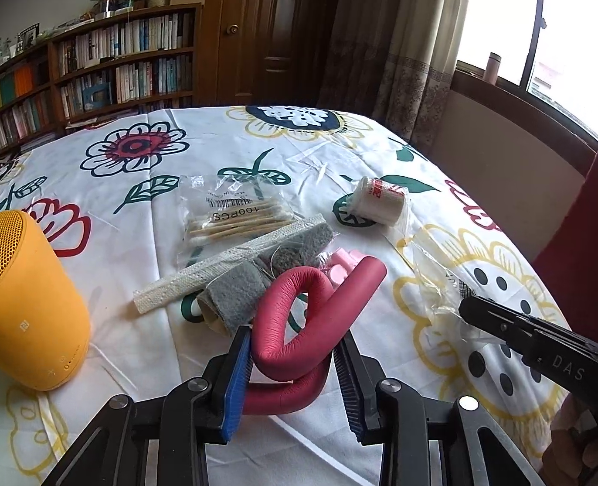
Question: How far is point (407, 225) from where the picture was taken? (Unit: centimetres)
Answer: 23.0

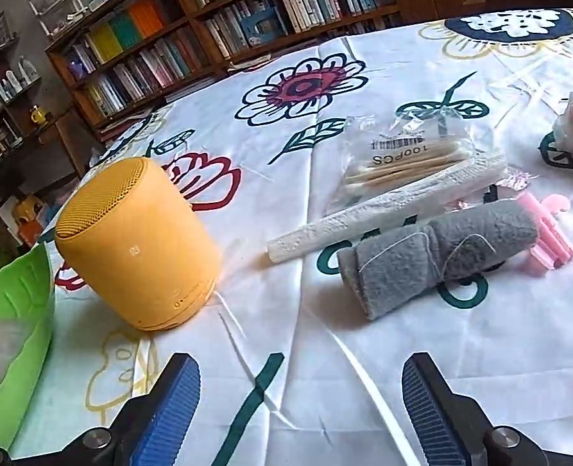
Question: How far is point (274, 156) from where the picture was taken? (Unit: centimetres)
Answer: 30.7

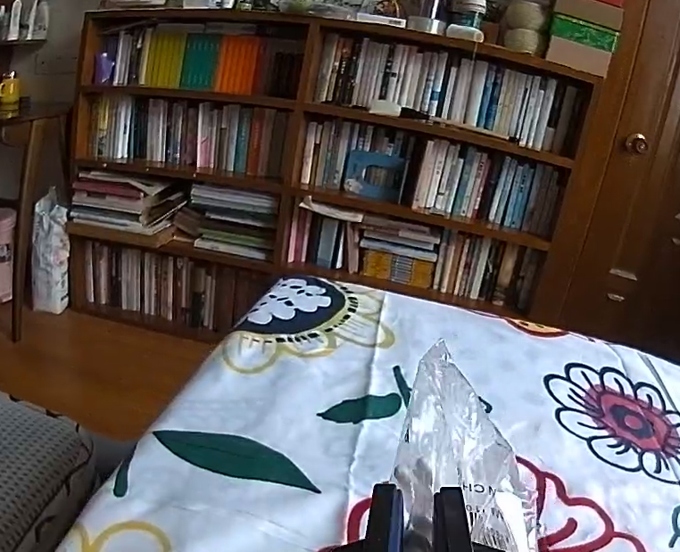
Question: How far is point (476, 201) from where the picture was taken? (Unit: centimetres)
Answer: 158.0

